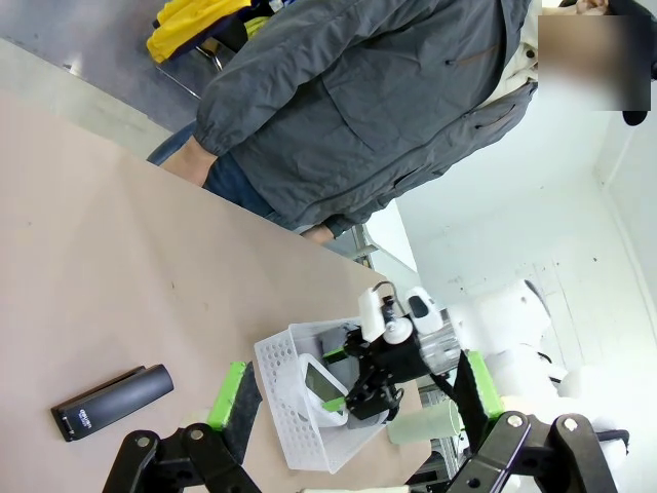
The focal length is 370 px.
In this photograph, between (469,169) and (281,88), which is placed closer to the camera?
(281,88)

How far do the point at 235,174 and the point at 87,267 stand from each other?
0.398 meters

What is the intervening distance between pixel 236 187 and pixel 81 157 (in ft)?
1.172

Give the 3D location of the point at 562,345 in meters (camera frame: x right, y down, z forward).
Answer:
(2.173, 0.870, 2.915)

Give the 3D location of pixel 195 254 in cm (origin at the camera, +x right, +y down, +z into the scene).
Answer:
(-18.0, 0.3, 48.4)

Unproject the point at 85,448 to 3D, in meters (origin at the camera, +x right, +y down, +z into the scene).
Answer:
(-0.218, 0.176, 0.250)

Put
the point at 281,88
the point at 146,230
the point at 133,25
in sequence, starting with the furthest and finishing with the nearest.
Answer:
the point at 133,25
the point at 281,88
the point at 146,230

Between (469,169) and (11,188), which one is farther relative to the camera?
(469,169)

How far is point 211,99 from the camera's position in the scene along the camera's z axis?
1.567 ft

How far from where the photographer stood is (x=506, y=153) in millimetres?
2938

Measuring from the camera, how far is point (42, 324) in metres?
0.262

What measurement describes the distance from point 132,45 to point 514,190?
3457 mm

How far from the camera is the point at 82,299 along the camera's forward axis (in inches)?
12.23

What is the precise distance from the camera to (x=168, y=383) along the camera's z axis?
0.315 meters

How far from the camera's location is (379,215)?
1.507m

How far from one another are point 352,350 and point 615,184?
377.2cm

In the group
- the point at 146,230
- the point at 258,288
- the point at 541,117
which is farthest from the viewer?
the point at 541,117

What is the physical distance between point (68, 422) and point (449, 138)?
0.706 metres

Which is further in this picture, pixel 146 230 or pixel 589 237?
pixel 589 237

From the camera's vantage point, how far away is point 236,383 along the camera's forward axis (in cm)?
12.2

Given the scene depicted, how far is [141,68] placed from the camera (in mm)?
1654

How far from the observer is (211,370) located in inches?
17.05

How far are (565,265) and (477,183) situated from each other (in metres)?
1.193
